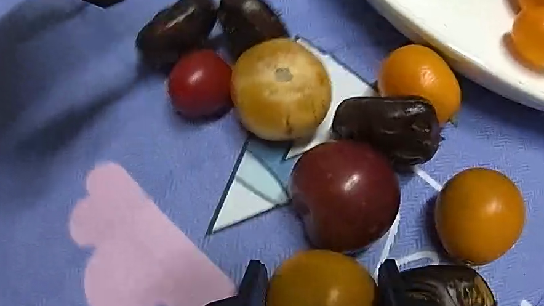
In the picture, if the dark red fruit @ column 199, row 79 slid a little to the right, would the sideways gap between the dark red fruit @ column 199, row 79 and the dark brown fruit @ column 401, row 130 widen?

No

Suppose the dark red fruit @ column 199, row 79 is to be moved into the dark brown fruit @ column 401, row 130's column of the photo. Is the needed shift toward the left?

No

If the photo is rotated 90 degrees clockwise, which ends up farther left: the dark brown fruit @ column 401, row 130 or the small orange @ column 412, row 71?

The dark brown fruit

